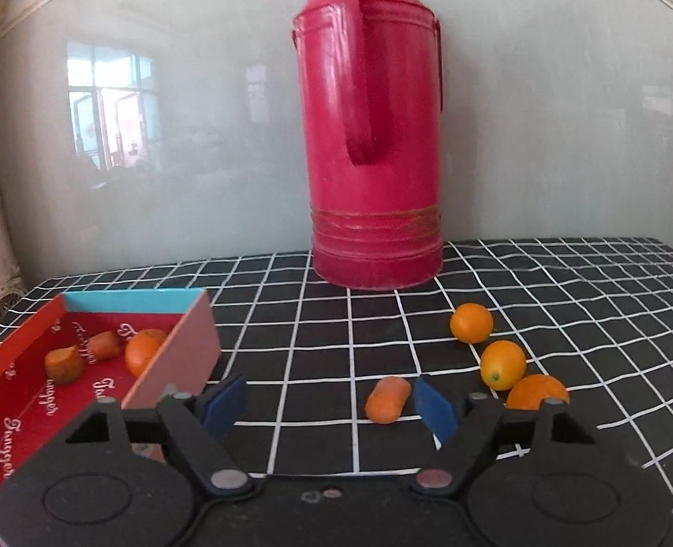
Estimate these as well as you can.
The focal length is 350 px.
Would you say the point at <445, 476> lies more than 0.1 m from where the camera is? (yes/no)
no
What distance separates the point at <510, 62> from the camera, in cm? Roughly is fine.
38 cm
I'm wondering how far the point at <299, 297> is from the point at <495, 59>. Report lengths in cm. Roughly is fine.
41 cm
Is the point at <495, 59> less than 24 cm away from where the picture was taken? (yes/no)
no
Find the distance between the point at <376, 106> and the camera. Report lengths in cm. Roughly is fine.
27 cm
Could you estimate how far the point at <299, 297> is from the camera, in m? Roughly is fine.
0.33 m
